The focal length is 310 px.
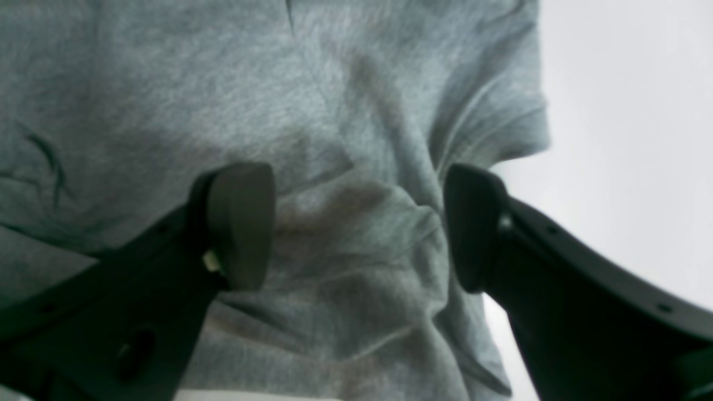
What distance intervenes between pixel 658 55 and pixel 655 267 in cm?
14.6

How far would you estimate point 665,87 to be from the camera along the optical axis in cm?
20.6

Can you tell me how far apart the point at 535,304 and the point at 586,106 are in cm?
19.3

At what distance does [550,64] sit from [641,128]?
7.8 centimetres

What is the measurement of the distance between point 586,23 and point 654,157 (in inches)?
4.01

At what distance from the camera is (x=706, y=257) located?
213 mm

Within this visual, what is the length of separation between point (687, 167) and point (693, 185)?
1.4cm

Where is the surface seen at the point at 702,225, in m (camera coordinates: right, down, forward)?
(0.244, 0.017, 0.211)

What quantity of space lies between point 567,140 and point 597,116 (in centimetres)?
2.8

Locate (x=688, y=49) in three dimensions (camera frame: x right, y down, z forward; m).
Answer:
(0.232, -0.106, 0.209)

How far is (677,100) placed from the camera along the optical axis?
0.207 metres

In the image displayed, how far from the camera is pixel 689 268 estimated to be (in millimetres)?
212

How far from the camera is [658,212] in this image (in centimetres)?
20.6

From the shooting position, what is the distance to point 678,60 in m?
0.208

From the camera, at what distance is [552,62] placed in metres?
0.198

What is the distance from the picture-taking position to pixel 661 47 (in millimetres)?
207

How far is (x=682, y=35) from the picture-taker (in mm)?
208

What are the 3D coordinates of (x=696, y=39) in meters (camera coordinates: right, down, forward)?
(0.239, -0.114, 0.210)
